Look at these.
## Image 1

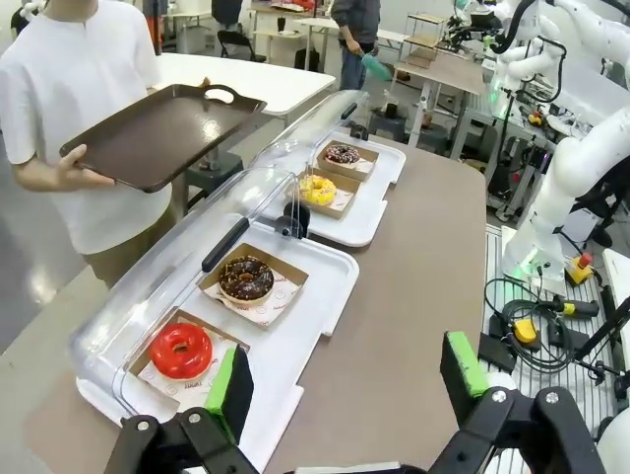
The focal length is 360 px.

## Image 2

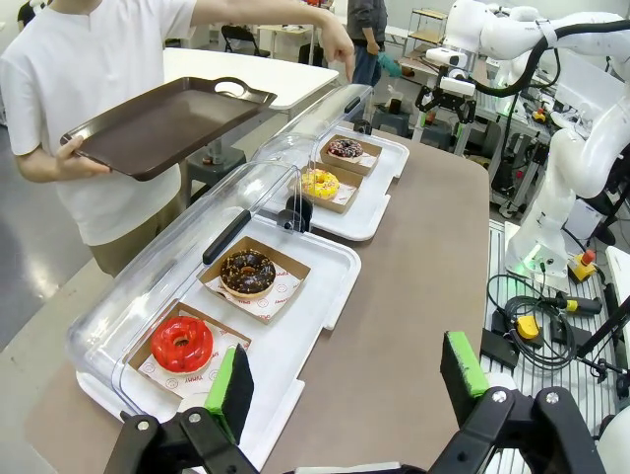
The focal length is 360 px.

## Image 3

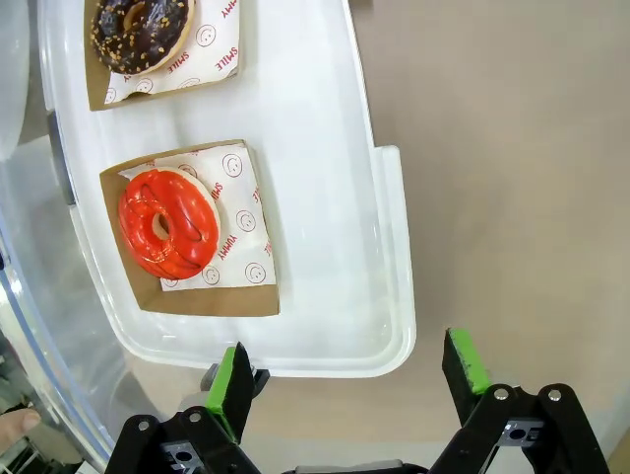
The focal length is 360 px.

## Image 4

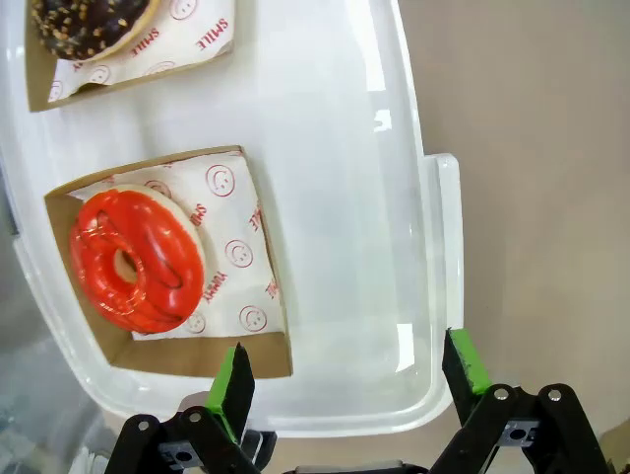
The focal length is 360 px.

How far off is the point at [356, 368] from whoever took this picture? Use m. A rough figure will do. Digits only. 0.22
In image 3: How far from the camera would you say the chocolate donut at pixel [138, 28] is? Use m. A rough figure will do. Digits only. 0.20
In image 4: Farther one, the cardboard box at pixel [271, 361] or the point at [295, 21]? cardboard box at pixel [271, 361]
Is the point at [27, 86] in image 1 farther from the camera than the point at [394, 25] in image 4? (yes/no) yes
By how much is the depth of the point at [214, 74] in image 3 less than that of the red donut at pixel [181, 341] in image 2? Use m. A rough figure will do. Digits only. 0.25
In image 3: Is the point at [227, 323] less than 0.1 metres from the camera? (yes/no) no
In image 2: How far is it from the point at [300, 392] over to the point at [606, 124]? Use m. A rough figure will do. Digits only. 0.87
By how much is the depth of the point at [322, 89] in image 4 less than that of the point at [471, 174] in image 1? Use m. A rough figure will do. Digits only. 0.85
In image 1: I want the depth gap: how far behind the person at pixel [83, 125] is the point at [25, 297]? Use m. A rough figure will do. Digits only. 0.86
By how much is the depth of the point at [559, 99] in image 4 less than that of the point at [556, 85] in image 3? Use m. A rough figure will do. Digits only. 0.04
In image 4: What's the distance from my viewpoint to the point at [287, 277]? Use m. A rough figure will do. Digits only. 0.20
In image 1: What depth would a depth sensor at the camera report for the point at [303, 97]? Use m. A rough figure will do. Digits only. 1.33
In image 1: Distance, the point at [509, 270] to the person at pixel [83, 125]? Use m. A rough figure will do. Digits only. 1.12
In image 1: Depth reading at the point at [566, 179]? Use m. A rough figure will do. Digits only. 0.72
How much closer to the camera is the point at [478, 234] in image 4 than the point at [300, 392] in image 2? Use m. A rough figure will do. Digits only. 0.26
